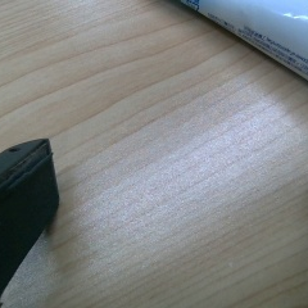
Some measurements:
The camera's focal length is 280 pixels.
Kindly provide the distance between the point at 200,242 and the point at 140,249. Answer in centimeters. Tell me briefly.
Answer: distance from the point at 200,242 to the point at 140,249 is roughly 2.0 centimeters
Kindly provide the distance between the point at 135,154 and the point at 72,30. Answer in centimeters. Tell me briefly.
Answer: distance from the point at 135,154 to the point at 72,30 is roughly 6.9 centimeters
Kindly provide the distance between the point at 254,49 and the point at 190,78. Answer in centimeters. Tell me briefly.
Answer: distance from the point at 254,49 to the point at 190,78 is roughly 3.4 centimeters
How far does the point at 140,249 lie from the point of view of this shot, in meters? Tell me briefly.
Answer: Seen from the camera, the point at 140,249 lies at a depth of 0.093 meters.
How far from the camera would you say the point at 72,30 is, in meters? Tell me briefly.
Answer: Along the camera's viewing axis, the point at 72,30 is 0.130 meters out.
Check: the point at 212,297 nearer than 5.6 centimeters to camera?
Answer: no
